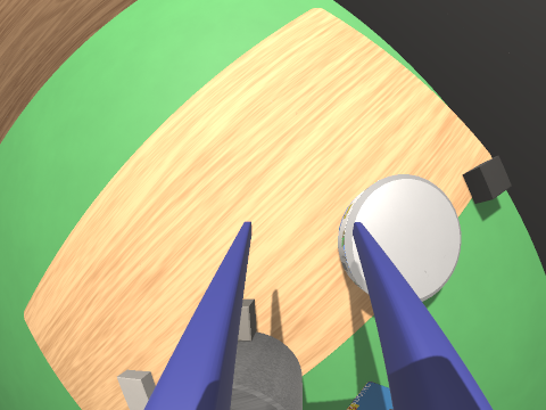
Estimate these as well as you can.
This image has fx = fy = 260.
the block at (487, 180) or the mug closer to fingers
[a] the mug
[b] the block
[a]
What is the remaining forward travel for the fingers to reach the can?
2 cm.
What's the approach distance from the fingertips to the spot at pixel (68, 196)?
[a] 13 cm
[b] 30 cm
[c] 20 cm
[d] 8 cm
[d]
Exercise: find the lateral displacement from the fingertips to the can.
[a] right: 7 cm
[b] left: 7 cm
[a]
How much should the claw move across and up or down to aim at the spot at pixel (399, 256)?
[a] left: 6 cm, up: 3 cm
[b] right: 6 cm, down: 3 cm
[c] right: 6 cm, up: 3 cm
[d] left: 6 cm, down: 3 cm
[b]
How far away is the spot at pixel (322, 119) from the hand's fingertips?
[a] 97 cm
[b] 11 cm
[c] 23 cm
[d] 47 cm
[b]
